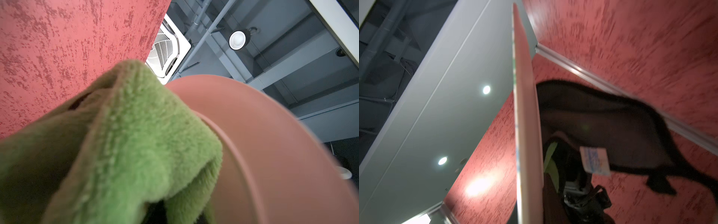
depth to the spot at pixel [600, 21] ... 0.334 m.
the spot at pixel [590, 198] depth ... 0.217 m.
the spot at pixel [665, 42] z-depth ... 0.281 m.
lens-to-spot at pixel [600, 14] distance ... 0.317 m.
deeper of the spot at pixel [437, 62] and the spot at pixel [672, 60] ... The spot at pixel [437, 62].
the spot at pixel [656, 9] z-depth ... 0.239 m.
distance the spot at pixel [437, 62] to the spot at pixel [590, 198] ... 1.748 m.
